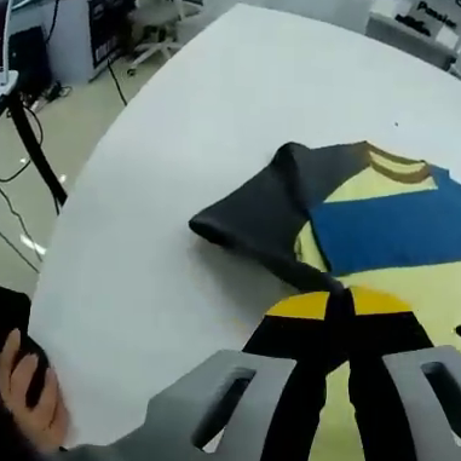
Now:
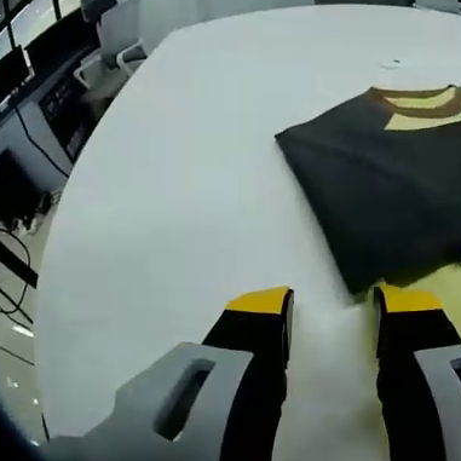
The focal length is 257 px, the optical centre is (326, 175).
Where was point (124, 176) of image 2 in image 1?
[174, 127]
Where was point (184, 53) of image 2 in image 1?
[242, 38]
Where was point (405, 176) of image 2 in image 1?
[352, 209]
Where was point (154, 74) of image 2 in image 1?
[213, 46]
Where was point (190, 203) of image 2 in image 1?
[220, 170]
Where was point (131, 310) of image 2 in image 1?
[160, 218]
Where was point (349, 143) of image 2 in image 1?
[329, 174]
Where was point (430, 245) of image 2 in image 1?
[345, 251]
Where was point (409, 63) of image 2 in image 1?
[405, 129]
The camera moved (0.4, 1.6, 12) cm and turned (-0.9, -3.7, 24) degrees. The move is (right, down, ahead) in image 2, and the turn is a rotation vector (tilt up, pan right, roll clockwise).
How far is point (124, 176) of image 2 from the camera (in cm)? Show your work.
Same point in image 1: (174, 127)
Lens distortion: too large to triangulate
Depth ~ 19.9 cm
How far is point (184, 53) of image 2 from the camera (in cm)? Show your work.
Same point in image 1: (242, 38)
Lens distortion: too large to triangulate
Depth ~ 43.9 cm
